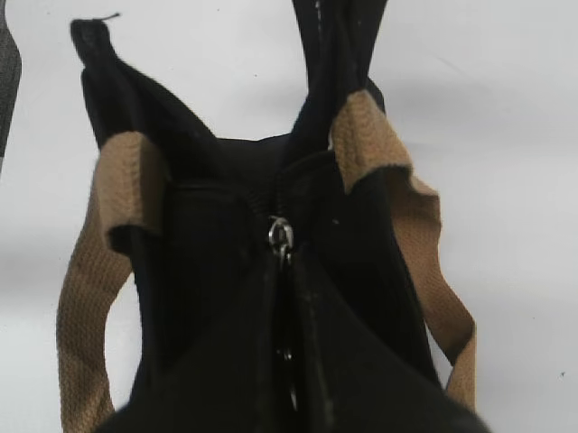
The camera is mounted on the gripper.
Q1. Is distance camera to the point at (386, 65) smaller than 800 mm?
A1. Yep

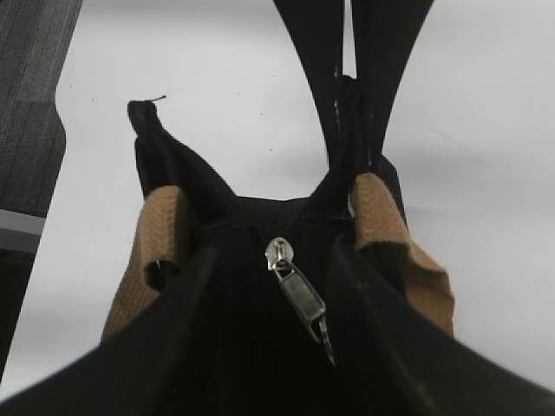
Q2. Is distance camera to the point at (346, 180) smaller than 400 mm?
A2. Yep

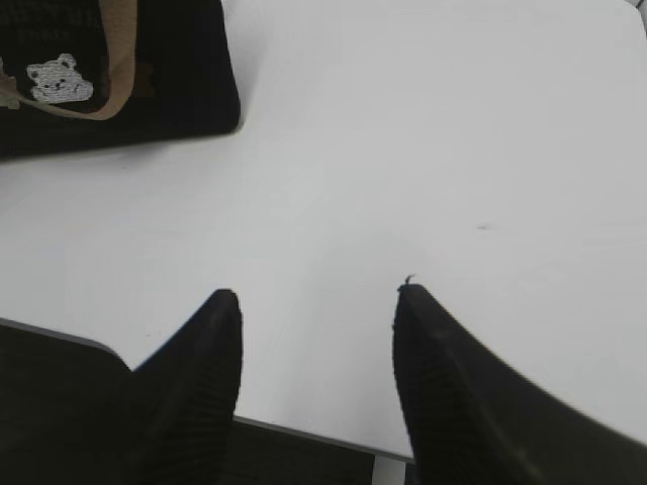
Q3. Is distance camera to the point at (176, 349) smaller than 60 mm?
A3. Nope

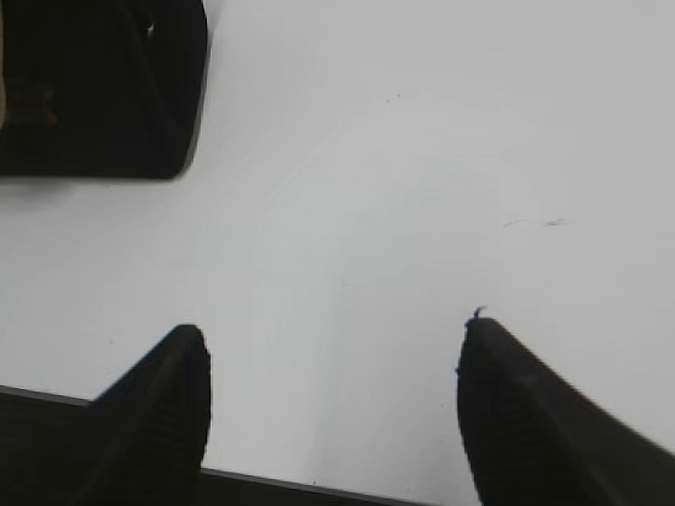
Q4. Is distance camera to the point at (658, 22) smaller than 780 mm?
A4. Yep

